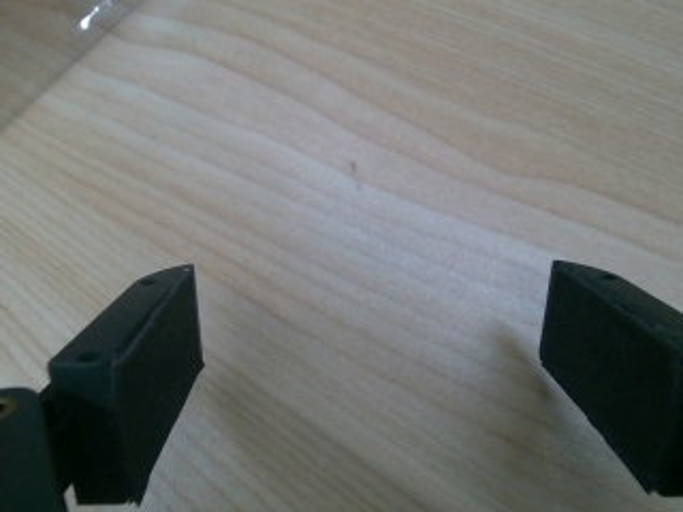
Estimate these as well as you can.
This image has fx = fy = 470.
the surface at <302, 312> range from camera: 4.7 inches
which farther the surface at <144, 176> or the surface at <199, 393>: the surface at <144, 176>
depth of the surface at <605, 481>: 4.0 inches
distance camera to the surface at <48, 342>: 4.7 inches
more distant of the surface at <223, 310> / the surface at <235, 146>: the surface at <235, 146>
